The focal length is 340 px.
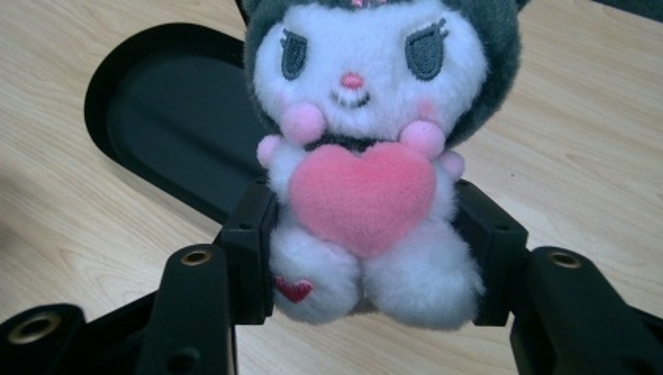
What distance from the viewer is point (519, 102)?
0.313 metres

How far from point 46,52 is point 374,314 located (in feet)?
1.443

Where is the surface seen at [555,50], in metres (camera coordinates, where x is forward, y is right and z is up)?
(0.327, 0.220, 0.134)

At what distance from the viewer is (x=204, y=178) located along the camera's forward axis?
31.0cm

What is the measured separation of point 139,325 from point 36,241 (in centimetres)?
33.4

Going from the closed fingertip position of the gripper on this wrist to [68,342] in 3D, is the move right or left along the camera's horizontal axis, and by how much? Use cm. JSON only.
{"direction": "left", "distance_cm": 4.8}

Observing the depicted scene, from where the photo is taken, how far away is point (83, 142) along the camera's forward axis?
1.093ft

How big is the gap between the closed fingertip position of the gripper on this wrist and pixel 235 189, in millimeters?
214

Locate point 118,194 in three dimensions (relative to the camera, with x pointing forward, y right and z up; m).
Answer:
(0.314, -0.197, -0.006)

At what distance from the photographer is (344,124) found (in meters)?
0.074

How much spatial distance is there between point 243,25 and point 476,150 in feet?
0.888

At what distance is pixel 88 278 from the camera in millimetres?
292

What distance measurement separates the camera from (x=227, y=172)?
1.017 feet

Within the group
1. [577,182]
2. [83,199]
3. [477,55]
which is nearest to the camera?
[477,55]

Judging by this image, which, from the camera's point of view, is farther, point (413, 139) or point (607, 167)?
point (607, 167)

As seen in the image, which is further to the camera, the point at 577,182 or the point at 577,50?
the point at 577,50

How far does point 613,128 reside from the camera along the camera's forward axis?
11.81 inches

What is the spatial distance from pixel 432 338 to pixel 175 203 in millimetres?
245

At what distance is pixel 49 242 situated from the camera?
0.304 metres

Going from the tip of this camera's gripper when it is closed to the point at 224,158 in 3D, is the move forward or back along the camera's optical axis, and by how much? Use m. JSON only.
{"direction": "forward", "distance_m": 0.202}

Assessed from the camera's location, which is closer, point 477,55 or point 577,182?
point 477,55

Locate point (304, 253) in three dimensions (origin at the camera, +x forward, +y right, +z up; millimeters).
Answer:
(69, -5, -13)

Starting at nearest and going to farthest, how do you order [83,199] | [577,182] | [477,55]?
[477,55] < [577,182] < [83,199]

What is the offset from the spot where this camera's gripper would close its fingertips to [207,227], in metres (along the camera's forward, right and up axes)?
(0.186, -0.117, -0.026)

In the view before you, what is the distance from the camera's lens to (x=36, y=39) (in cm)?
37.6

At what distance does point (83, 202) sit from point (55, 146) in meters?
0.073

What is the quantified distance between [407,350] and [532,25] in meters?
0.331
